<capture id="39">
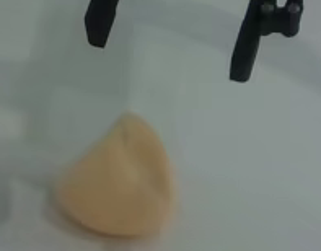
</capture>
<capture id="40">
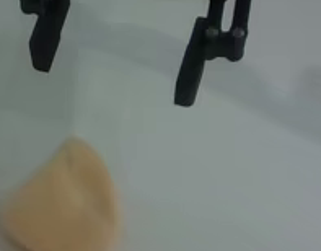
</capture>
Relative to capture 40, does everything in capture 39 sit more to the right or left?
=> Right.
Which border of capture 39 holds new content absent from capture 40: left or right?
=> Left.
